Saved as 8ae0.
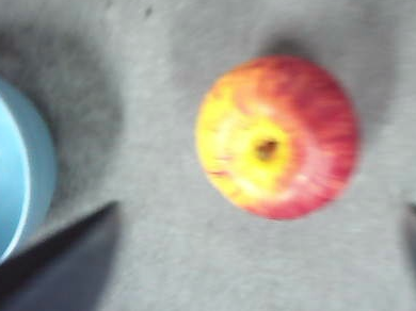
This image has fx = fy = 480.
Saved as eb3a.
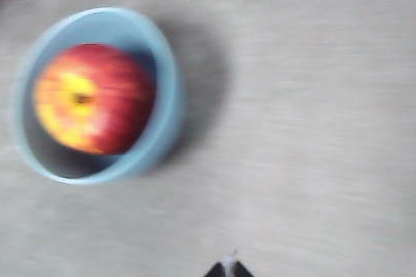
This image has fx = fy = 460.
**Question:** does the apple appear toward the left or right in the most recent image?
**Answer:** left

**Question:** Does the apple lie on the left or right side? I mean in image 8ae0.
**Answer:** right

